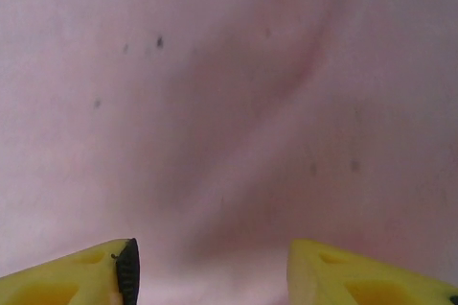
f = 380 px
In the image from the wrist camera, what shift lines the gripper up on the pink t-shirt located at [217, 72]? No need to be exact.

The offset is 0.00 m right and 0.04 m up.

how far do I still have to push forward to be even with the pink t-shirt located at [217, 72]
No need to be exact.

Looks like 0.03 m.

